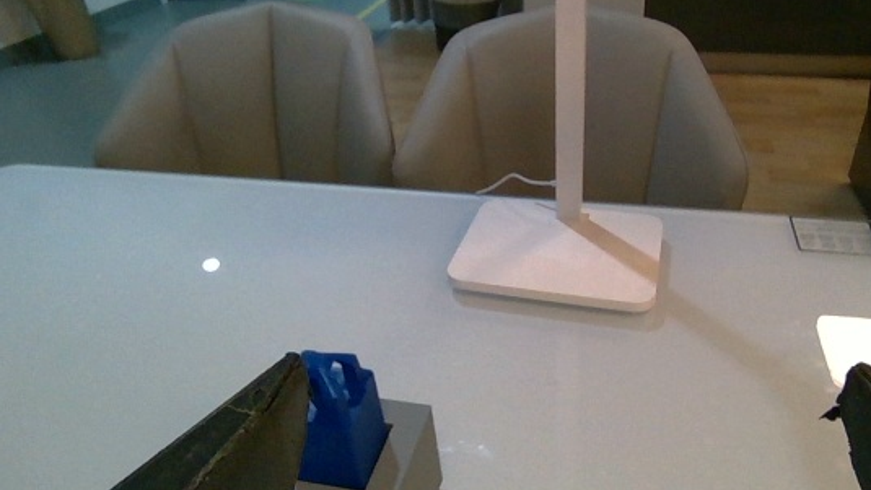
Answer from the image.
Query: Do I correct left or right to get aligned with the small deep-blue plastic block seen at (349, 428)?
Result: The answer is left.
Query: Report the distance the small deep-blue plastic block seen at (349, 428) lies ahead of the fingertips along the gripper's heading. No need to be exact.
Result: Approximately 0.17 m.
